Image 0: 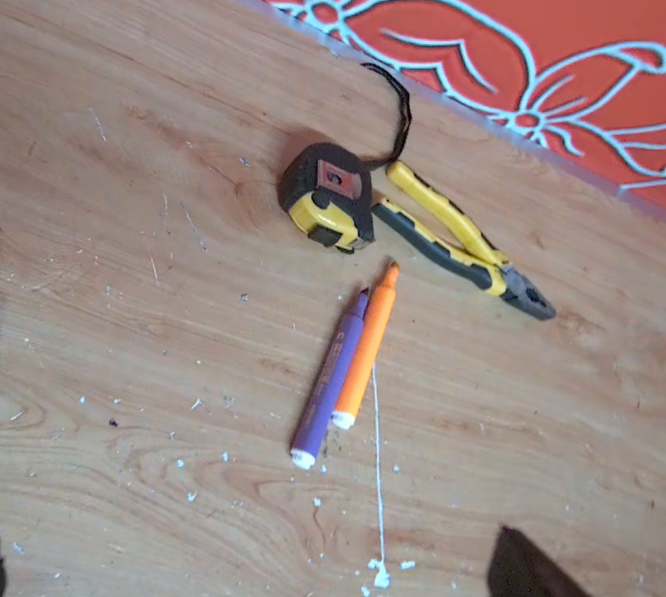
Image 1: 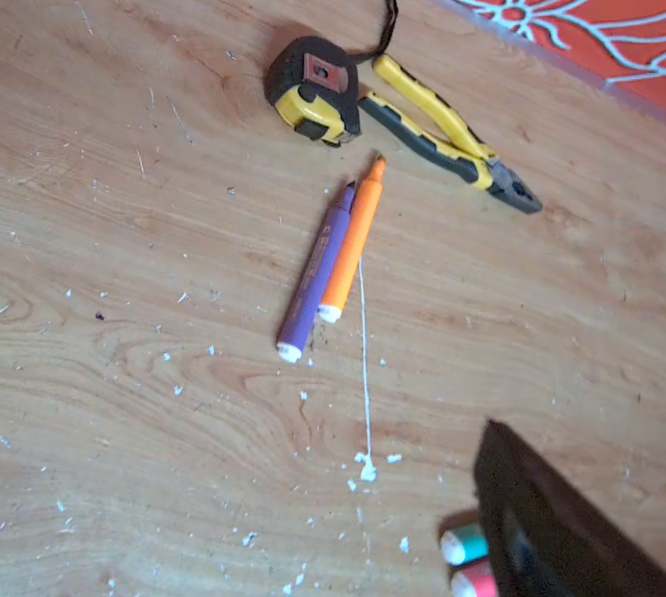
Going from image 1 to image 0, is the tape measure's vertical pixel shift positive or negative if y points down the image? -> positive
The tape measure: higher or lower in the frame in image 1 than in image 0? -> higher
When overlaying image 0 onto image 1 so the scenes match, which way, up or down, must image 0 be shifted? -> up
